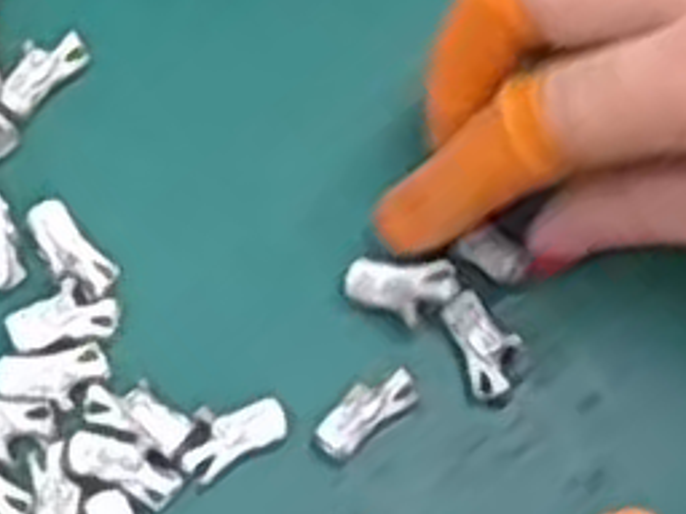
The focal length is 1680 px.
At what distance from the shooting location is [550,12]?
0.315 meters

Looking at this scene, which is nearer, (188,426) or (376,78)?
(188,426)

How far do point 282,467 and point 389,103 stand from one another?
8.6 centimetres

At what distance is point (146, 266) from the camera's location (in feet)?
1.149

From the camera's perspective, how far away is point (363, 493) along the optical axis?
1.116ft

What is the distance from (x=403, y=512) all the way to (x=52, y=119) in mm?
111

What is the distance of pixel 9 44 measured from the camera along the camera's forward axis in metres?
0.360

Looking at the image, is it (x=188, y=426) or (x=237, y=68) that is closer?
(x=188, y=426)

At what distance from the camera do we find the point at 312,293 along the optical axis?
35.3 cm

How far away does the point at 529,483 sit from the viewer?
347 mm

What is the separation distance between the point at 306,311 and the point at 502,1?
7.7 cm

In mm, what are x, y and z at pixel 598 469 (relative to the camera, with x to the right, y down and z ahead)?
(52, 44, 349)

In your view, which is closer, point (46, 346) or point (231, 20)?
point (46, 346)

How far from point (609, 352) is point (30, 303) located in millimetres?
121

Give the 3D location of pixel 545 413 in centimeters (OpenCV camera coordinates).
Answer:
(4.2, 3.2, 35.1)

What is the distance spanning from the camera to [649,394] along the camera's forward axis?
35.4 centimetres

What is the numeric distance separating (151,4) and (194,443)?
102mm

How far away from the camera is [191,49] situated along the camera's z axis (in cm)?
37.1

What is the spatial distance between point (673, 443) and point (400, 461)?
0.187 ft

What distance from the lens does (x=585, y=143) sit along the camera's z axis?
312 millimetres

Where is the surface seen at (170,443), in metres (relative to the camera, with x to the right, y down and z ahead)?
(-0.034, 0.037, 0.334)
